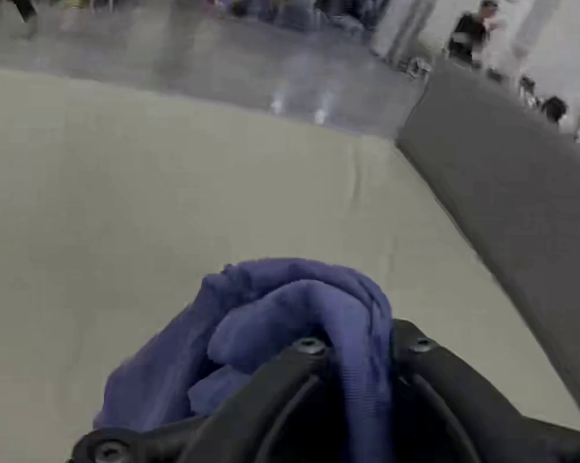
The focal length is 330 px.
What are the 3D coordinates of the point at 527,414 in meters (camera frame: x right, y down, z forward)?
(0.516, 0.465, 0.566)

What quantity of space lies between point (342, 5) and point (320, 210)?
21.861ft

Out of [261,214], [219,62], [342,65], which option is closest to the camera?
[261,214]

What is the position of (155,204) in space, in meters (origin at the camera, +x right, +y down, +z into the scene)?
(-0.327, -0.055, 0.766)

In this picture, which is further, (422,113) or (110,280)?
(422,113)

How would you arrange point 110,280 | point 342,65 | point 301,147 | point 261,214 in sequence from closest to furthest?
point 110,280
point 261,214
point 301,147
point 342,65

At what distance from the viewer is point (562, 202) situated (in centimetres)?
68.1

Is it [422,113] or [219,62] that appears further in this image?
[219,62]

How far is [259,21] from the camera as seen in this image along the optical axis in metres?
5.239

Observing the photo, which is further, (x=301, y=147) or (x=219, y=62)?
(x=219, y=62)

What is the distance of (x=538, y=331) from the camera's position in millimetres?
743

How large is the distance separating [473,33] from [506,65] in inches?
169.32

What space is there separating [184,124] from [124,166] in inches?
12.31

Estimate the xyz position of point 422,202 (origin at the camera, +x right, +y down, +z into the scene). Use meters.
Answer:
(0.486, -0.103, 1.140)

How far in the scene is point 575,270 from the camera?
64.5 centimetres

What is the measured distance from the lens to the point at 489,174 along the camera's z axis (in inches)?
36.62

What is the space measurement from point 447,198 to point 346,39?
21.914 ft

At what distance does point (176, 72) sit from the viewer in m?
2.554

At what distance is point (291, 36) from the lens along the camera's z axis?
5041 millimetres

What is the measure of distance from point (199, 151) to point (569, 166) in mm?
1084

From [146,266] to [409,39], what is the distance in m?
6.597

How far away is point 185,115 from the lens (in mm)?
1104

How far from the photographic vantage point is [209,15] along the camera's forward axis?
453.0cm
